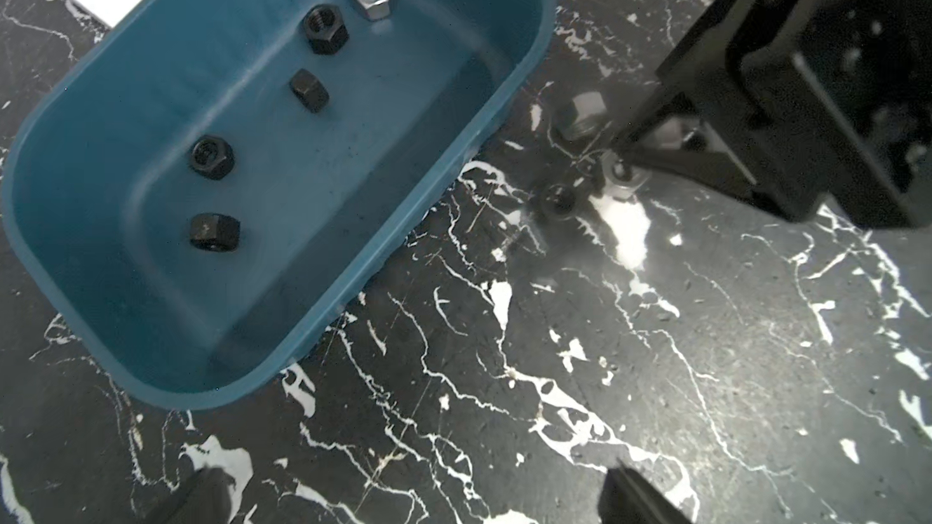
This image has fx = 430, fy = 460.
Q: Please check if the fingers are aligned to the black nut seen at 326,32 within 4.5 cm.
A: No
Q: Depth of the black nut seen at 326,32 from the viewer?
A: About 24.8 cm
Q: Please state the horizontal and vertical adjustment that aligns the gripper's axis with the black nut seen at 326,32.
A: Left 5.3 cm and up 8.0 cm
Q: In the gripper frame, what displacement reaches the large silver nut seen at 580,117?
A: Right 8.2 cm, up 4.6 cm and forward 15.6 cm
